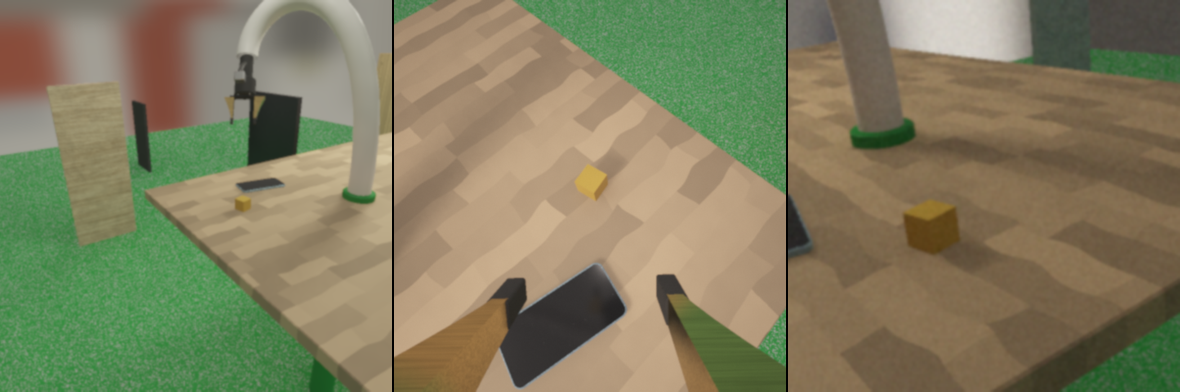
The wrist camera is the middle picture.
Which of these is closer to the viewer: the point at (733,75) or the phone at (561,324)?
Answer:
The phone at (561,324) is the nearer one.
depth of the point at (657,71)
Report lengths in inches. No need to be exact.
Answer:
61 in from the camera.
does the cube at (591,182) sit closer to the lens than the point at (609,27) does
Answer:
Yes.
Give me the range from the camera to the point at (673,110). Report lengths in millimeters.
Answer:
It's roughly 1423 mm from the lens.
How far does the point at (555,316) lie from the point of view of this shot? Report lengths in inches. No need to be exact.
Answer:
Depth: 11 in.
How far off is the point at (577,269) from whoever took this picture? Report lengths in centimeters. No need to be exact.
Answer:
Around 32 cm.
